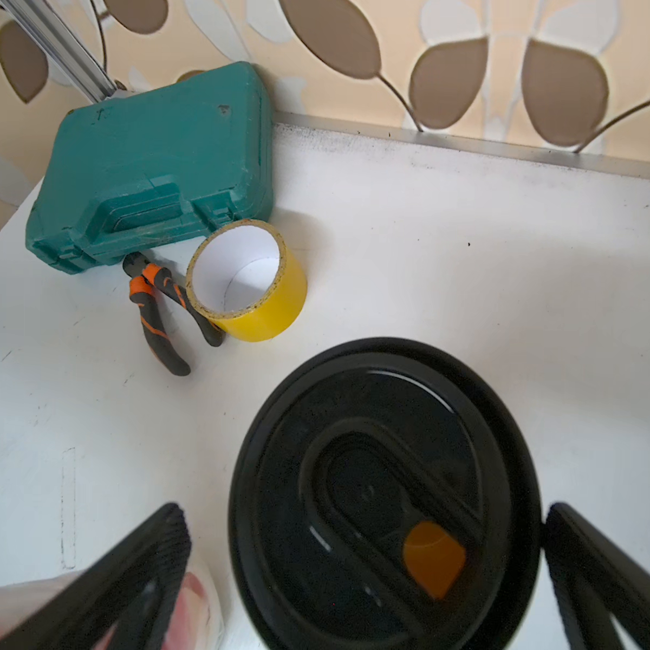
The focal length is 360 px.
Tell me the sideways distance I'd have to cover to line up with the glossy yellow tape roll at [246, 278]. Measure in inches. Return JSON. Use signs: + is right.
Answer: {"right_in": -4.4}
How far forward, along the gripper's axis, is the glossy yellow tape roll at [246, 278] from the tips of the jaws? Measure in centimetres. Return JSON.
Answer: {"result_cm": 26.6}
